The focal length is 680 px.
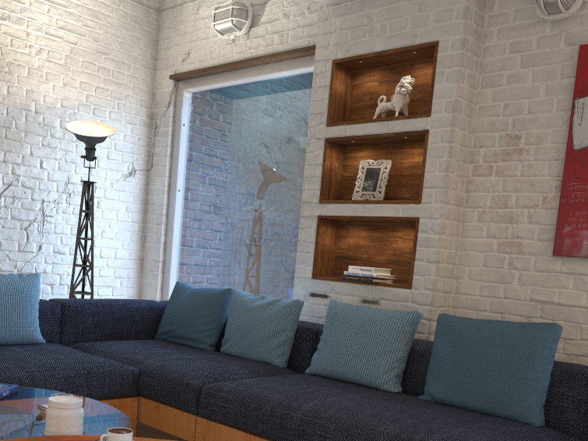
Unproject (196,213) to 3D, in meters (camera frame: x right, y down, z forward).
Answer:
(-0.74, -0.05, 5.20)

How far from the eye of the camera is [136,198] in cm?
541

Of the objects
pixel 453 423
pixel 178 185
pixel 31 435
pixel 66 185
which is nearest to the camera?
pixel 31 435

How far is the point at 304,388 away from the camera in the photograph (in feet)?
9.62

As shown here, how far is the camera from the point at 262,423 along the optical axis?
269 centimetres

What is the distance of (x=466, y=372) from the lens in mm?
2804

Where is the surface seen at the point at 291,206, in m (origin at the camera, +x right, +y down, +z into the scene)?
(-0.02, -0.08, 4.55)

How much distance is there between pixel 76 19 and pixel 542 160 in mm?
3385

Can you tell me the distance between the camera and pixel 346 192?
4.13 metres

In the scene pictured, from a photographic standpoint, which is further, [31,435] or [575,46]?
[575,46]

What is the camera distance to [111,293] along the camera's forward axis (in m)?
5.23

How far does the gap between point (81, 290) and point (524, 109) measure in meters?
3.30

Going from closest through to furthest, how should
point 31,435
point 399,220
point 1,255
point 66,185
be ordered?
point 31,435, point 399,220, point 1,255, point 66,185

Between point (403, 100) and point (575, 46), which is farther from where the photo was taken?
point (403, 100)

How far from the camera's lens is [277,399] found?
2.75 metres

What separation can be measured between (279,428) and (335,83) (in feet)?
7.16

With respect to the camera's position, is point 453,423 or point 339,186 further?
point 339,186

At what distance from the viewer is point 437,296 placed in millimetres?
3479

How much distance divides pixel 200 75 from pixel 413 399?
3.16 metres

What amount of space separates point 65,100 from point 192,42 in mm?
1032

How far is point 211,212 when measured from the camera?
508 cm

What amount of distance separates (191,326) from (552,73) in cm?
232

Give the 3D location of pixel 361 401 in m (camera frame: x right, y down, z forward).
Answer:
(0.28, 0.74, 2.74)
